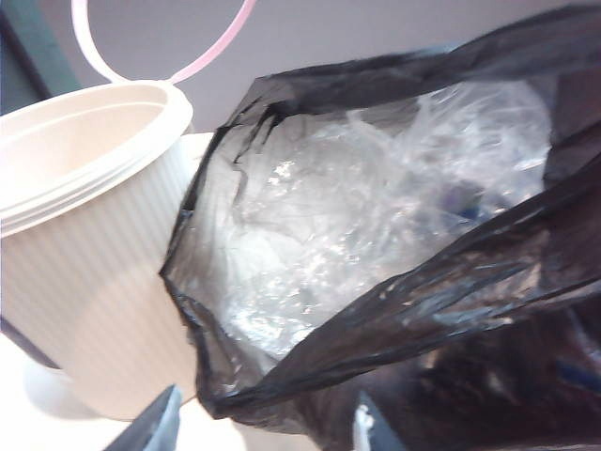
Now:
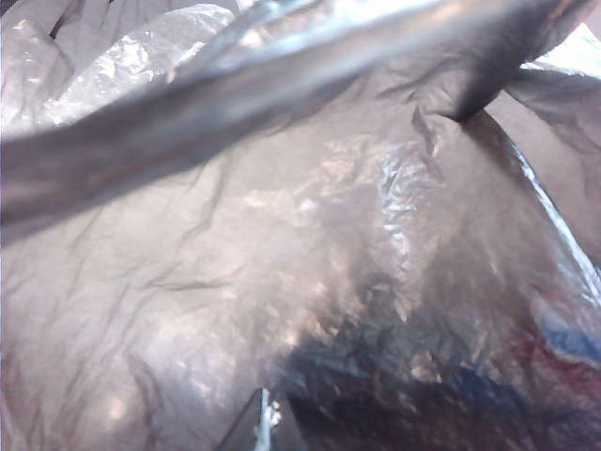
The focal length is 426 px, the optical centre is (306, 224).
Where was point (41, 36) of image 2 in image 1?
[231, 165]
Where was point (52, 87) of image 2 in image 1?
[238, 192]
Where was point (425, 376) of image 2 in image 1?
[503, 392]
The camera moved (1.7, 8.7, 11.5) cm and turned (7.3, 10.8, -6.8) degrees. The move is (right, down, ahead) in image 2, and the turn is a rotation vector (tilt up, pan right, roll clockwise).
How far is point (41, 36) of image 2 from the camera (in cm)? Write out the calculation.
Match in image 1: (231, 165)
Lens distortion: small
Corrected for the turn = (231, 165) rotated by (-7.3, -10.8, 6.8) degrees = (151, 204)
Disparity in y = 204 − 36 = 168 px
Pixels from centre = 204 − 224 = -20 px
Depth = (focal length × move down − pixels from centre × move ahead) / disparity = (426 × 8.7 − (-20) × 11.5) / 168 = (3706.2 − (-230)) / 168 = 3936.2 / 168 = 23.4 cm
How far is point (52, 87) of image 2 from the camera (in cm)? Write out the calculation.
Match in image 1: (238, 192)
Lens distortion: small
Corrected for the turn = (238, 192) rotated by (-7.3, -10.8, 6.8) degrees = (154, 233)
Disparity in y = 233 − 87 = 146 px
Pixels from centre = 233 − 224 = 9 px
Depth = (focal length × move down − pixels from centre × move ahead) / disparity = (426 × 8.7 − 9 × 11.5) / 146 = (3706.2 − 103.5) / 146 = 3602.7 / 146 = 24.7 cm
